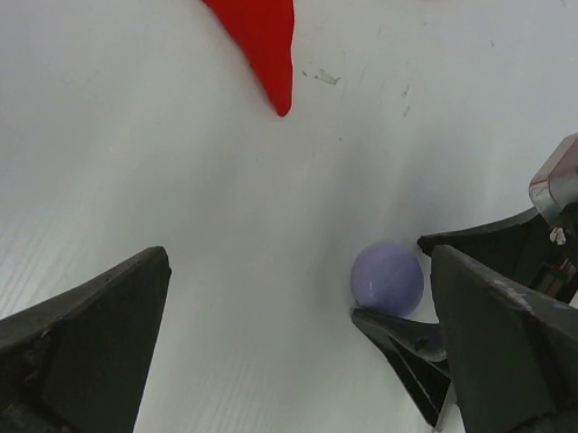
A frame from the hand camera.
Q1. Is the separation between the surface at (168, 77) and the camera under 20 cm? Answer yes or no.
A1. No

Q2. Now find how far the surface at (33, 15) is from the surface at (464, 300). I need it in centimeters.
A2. 26.0

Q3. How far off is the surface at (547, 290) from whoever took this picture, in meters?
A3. 0.191

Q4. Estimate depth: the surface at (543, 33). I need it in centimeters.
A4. 40.6

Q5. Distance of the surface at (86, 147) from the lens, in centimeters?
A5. 24.7

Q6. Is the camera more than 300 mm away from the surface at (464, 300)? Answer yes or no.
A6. No

